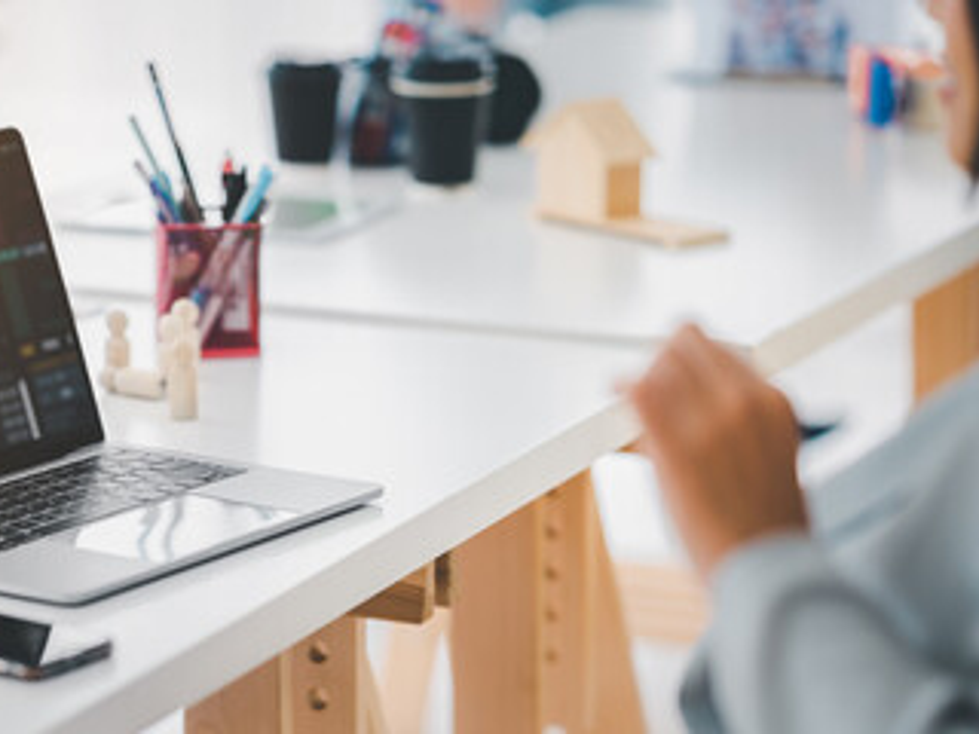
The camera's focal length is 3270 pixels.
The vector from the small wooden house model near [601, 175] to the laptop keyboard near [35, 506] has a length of 0.79 m.
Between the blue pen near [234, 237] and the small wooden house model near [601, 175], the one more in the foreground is the blue pen.
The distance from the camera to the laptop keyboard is 1.64 m.
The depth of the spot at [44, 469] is 1.71 m.
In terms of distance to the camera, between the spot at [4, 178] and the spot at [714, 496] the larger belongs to the spot at [4, 178].
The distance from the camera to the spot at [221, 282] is 1.95 m.
